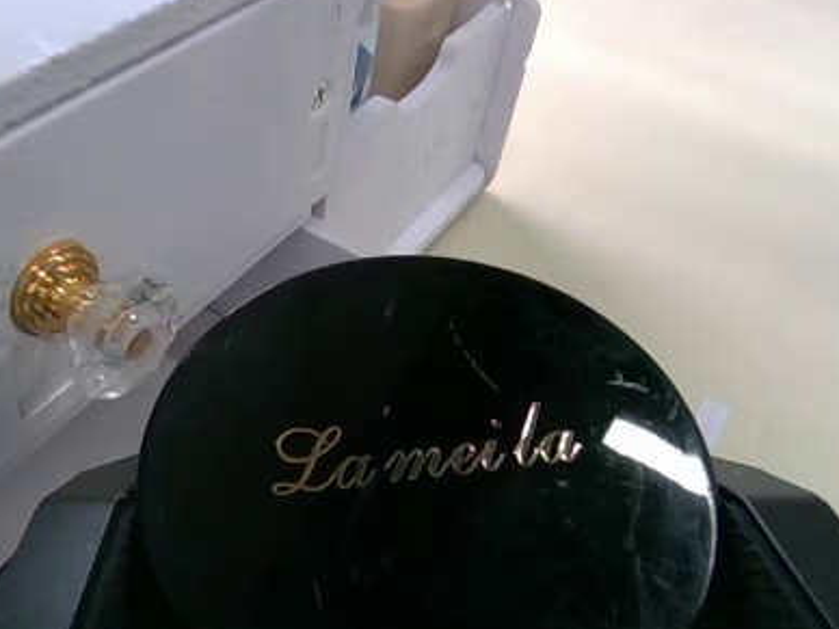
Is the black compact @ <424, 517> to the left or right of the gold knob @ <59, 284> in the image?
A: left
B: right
B
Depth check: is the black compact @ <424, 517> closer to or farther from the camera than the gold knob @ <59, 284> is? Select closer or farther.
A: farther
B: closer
B
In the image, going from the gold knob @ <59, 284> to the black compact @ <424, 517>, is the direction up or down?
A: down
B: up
A
